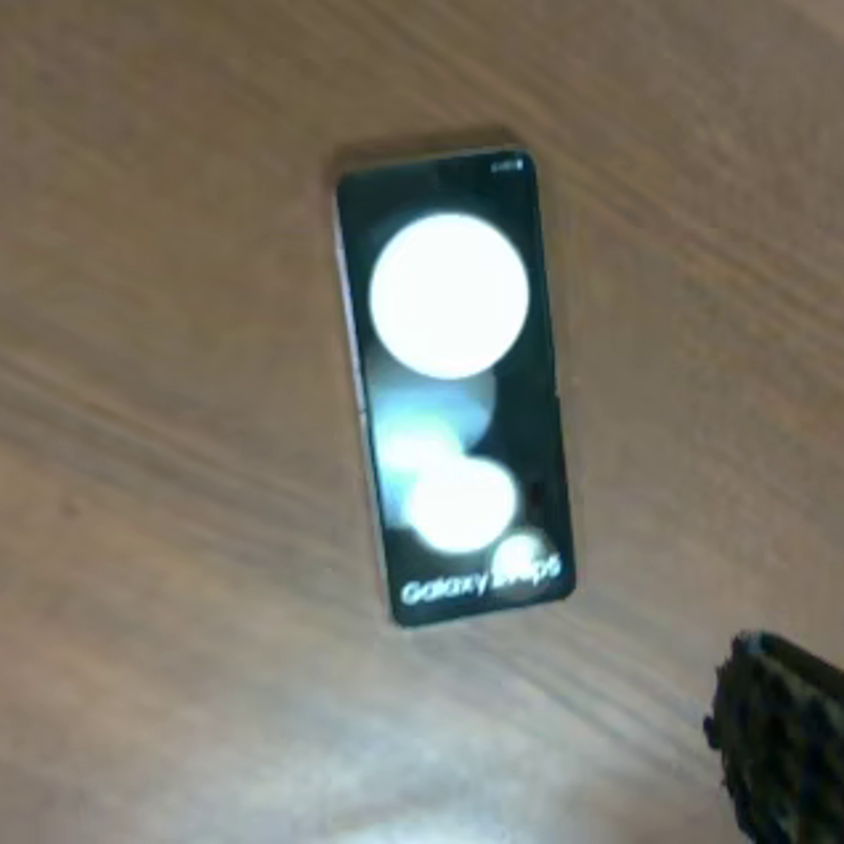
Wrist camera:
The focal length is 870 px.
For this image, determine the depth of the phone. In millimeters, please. 299 millimeters.
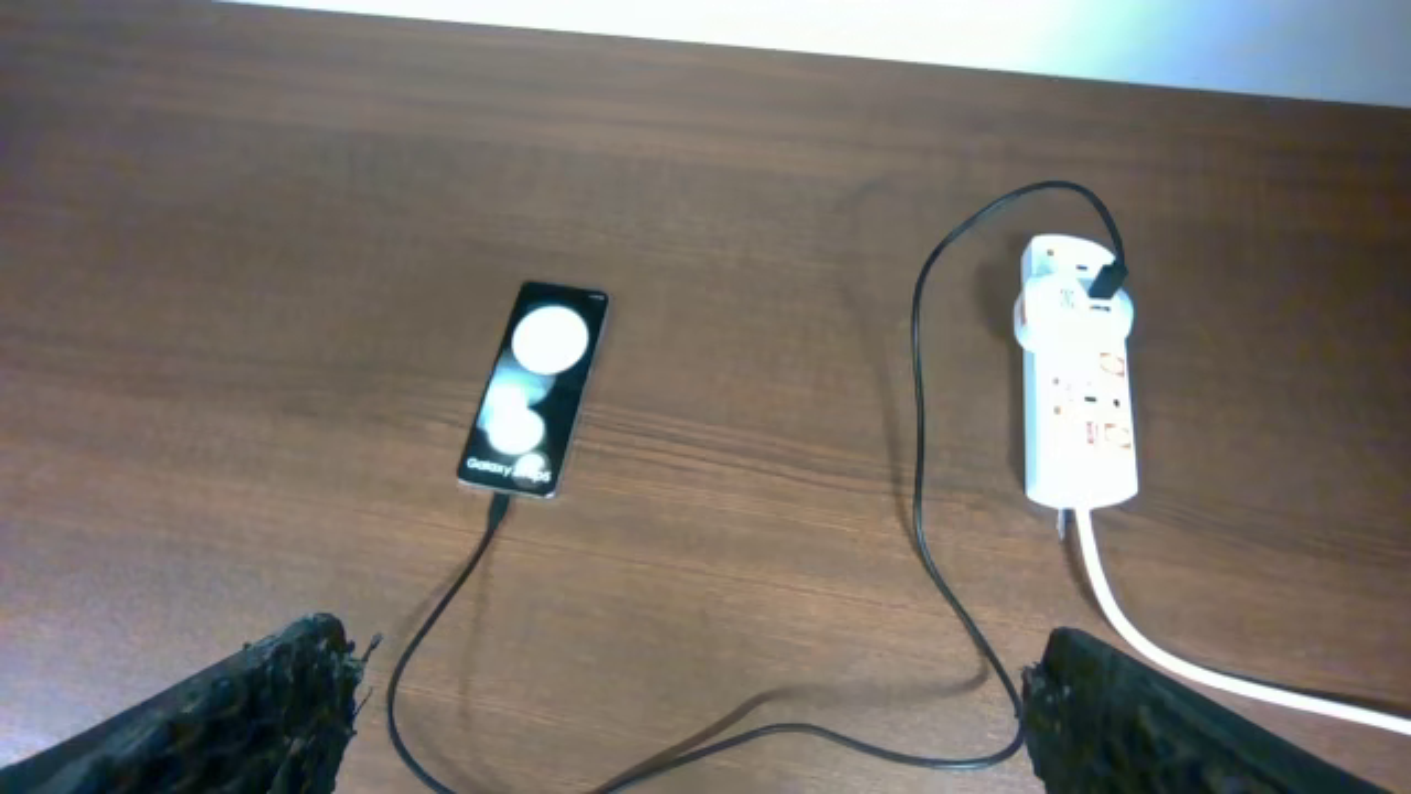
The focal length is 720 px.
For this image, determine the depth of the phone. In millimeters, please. 508 millimeters.
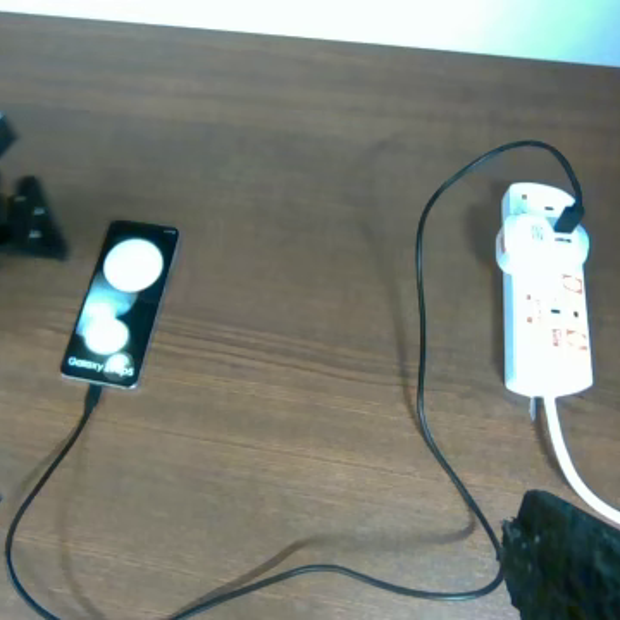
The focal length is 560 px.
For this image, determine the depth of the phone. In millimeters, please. 508 millimeters.
